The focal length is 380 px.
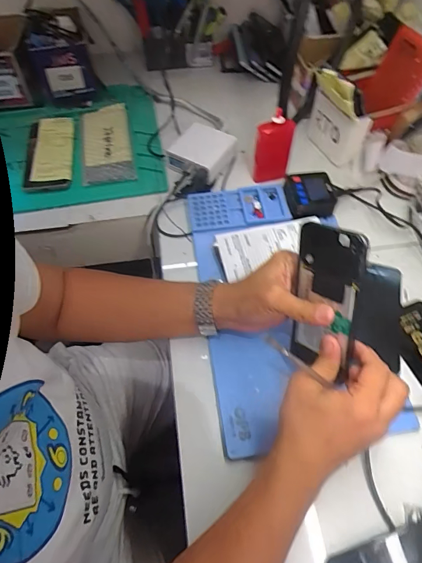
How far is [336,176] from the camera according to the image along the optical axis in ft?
2.15

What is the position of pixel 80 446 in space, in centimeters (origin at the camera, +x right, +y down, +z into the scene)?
(-14.5, 18.4, 42.5)

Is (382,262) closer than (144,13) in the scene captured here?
Yes

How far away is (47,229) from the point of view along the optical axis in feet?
1.96

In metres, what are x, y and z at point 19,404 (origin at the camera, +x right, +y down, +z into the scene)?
(-0.155, 0.100, 0.308)

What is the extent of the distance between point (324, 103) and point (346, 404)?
1.590 ft

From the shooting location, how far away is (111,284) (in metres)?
0.47

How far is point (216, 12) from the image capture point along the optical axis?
729mm

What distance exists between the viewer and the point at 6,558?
0.927 feet

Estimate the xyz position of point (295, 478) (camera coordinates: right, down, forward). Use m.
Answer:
(0.072, 0.169, 0.327)

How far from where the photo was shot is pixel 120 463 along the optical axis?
22.70 inches

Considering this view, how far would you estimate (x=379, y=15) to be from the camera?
2.198ft

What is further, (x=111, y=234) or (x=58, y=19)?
(x=58, y=19)

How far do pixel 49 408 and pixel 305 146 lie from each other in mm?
553

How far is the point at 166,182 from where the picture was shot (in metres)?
0.63

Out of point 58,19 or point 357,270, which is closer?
point 357,270

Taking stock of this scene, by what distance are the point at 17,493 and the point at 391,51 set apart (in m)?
0.76

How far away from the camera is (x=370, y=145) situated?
59.1 centimetres

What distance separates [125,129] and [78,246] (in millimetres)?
229

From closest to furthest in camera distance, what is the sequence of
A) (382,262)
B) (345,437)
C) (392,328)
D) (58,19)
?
(345,437), (392,328), (382,262), (58,19)

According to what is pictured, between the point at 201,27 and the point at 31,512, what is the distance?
83.4 cm

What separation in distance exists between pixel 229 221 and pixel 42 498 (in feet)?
1.34

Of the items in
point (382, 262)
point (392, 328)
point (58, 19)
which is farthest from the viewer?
point (58, 19)
